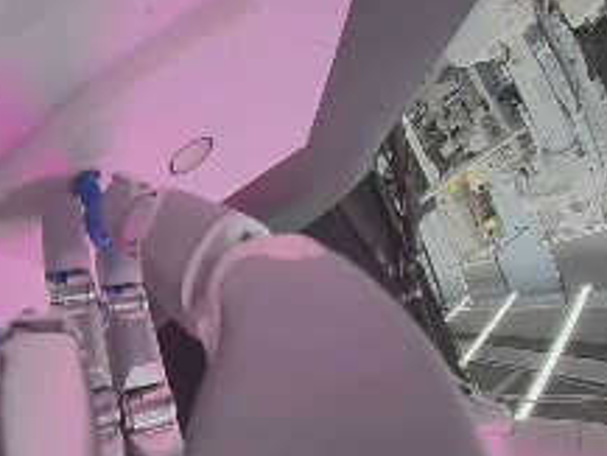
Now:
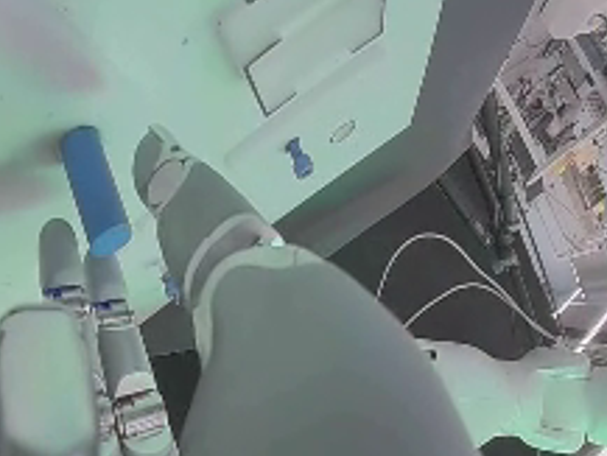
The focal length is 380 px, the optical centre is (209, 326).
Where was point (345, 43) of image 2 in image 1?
out of view
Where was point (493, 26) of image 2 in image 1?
[432, 13]
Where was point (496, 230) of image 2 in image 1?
[400, 259]
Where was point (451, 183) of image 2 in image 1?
[351, 207]
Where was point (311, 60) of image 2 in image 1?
out of view
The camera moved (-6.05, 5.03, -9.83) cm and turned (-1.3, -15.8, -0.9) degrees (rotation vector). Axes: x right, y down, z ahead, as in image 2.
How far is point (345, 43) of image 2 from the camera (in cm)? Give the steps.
Match in image 1: out of view, so can't triangulate
Estimated depth ≈ 14.4 cm
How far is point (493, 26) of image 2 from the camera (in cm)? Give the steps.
Match in image 1: (432, 13)
Lens distortion: too large to triangulate
Estimated depth ≈ 22.5 cm
